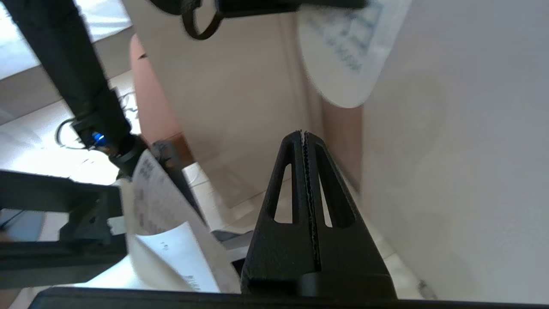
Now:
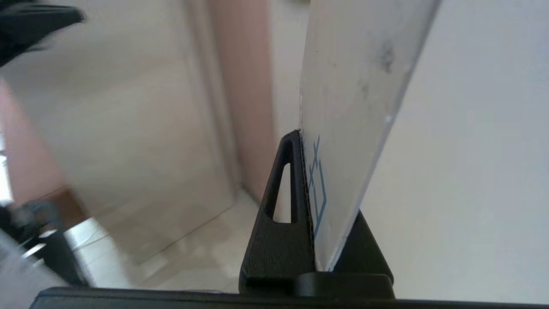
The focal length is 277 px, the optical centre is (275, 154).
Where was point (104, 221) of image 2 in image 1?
[205, 167]
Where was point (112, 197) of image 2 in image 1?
[213, 147]
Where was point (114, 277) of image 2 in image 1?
[213, 214]
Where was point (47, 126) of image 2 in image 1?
[168, 82]
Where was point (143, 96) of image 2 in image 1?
[241, 57]
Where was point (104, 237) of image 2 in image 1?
[206, 181]
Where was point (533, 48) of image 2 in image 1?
out of view
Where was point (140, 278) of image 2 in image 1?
[231, 219]
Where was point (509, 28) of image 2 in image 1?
out of view
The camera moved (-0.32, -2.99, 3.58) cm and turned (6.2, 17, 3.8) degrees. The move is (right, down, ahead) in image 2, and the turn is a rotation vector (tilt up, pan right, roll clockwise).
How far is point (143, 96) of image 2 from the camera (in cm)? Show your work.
In image 1: (241, 57)
Lens distortion: small
Without the rotation = (241, 57) rotated by (-6.2, -17, -3.8) degrees = (148, 88)
Disparity in y = 88 - 96 = -8 px, too small to triangulate
Depth: about 68.9 cm
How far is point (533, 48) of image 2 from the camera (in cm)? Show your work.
In image 1: out of view, so can't triangulate
Depth: about 20.9 cm
